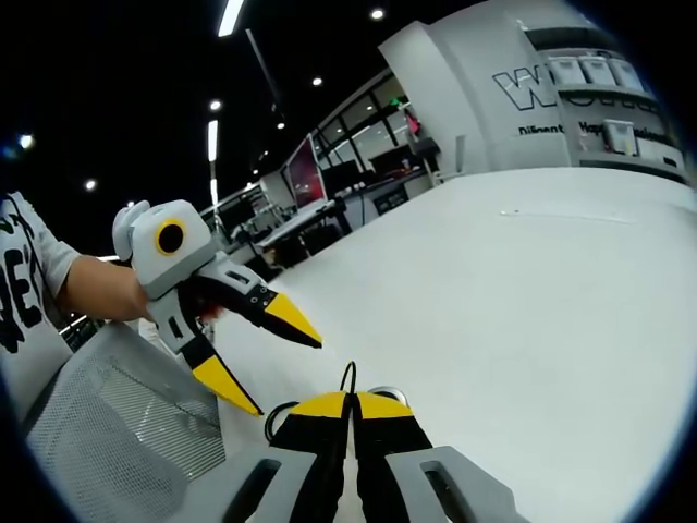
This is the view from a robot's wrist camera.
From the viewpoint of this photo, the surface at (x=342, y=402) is 87 mm away.
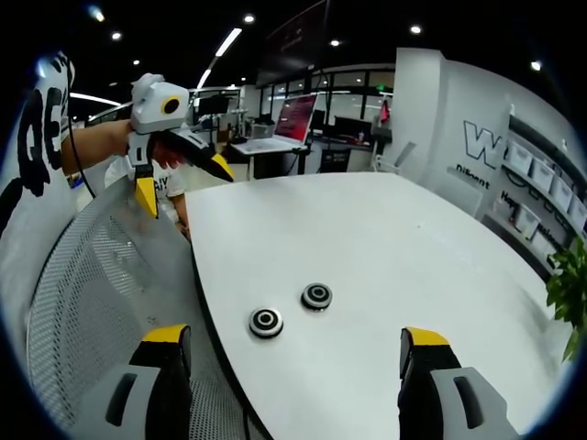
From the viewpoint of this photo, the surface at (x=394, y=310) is 263 mm away.
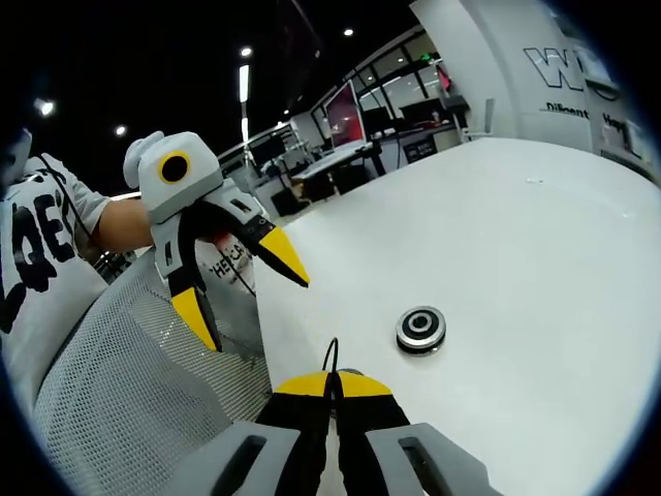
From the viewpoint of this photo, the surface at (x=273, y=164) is 3250 mm away.
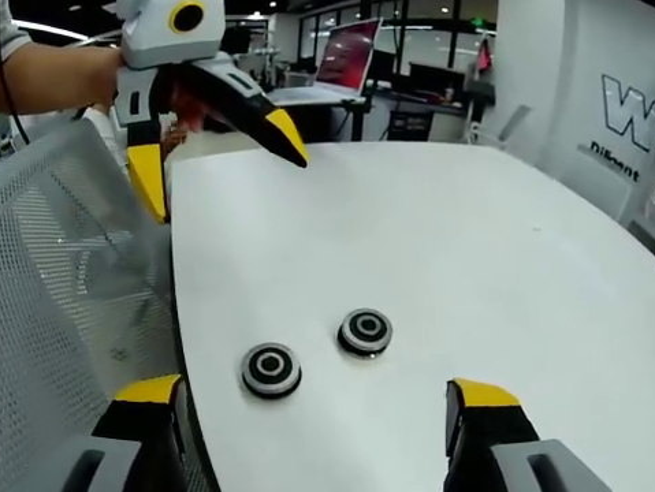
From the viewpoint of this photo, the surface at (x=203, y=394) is 177 mm away.
